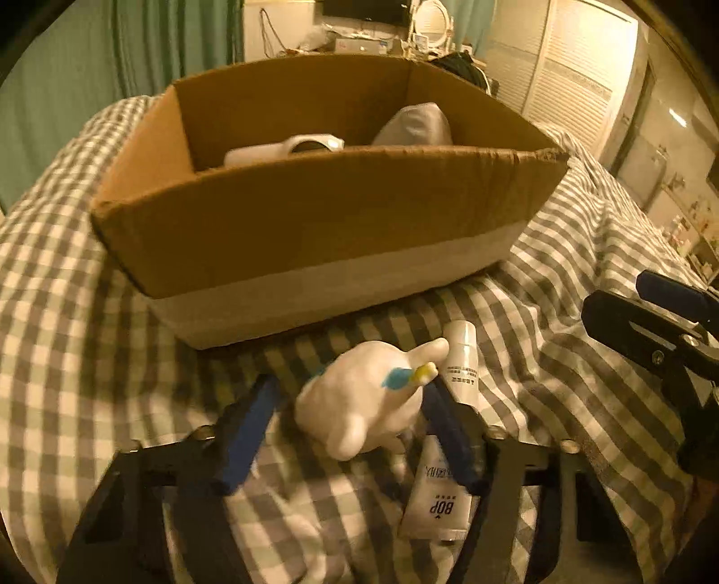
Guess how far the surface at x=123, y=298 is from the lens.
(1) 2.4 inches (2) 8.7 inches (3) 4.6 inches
3
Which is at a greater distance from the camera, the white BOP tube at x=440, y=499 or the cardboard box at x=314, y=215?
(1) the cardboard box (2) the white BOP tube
2
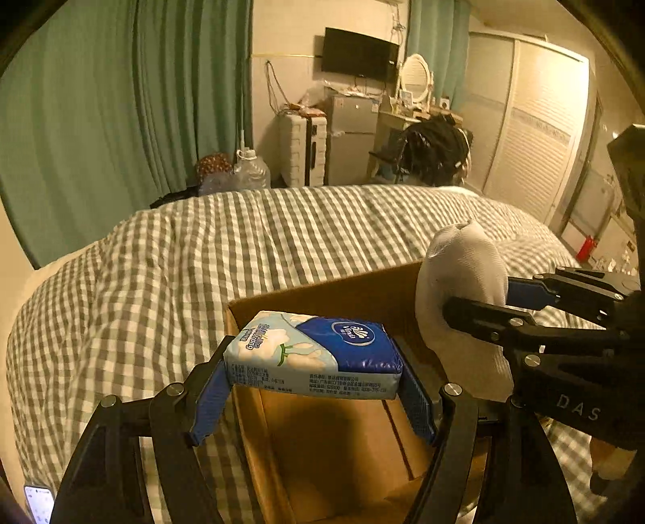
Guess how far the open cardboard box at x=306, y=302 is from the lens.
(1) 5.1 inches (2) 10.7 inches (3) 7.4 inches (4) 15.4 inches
3
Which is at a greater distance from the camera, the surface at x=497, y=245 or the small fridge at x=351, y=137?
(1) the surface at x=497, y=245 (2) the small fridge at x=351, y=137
2
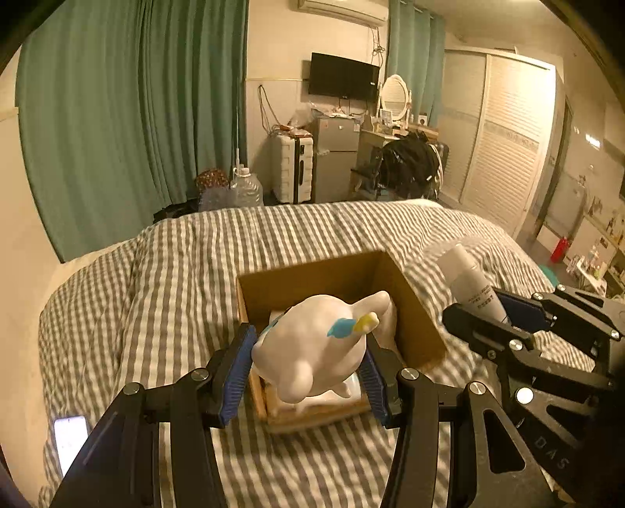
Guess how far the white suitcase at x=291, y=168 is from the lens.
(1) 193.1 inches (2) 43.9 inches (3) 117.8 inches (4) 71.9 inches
4
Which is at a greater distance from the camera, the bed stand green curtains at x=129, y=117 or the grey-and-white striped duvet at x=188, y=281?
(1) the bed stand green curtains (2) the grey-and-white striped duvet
1
